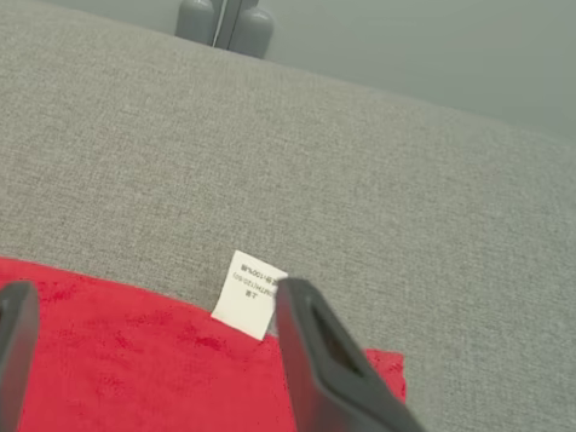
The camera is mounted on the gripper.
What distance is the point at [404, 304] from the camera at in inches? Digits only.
12.0
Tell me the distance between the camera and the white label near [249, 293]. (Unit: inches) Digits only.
10.1
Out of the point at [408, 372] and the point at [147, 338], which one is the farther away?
point at [408, 372]
